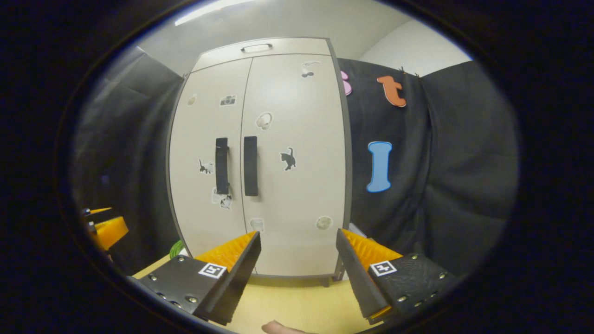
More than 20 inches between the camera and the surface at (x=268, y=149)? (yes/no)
No.
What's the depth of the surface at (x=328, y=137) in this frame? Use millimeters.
338 millimeters.
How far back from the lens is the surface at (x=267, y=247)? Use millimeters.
357 millimeters.
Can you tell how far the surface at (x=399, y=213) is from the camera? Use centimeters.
74.5 centimeters.
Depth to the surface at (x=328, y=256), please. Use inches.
14.2 inches.
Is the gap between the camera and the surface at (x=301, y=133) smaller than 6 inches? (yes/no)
No.
